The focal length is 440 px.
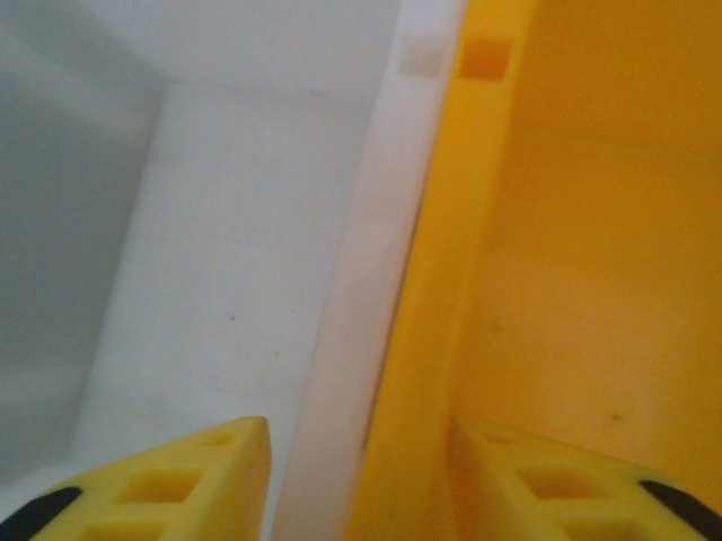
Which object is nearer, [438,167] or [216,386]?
[438,167]

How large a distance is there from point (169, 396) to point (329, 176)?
3.74 inches

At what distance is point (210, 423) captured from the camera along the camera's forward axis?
0.495 ft

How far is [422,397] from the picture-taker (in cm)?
6.0

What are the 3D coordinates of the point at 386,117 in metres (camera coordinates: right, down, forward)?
(0.005, -0.024, 0.068)

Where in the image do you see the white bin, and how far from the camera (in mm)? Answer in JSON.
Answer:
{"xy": [227, 260], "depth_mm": 155}

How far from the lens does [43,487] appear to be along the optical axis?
0.161m

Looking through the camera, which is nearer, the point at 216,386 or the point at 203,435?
the point at 203,435

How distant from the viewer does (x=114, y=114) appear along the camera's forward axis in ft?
0.508

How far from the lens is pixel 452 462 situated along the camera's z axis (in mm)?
81

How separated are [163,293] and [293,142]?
7.2cm

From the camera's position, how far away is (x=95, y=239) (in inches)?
6.33

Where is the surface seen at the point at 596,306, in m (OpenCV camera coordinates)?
(0.071, 0.010, 0.129)

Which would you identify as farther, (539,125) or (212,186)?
(212,186)

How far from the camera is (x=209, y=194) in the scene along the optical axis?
0.159 m

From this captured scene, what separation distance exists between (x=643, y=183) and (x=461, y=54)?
95mm

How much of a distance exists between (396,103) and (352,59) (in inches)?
3.12

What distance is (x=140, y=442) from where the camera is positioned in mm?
155
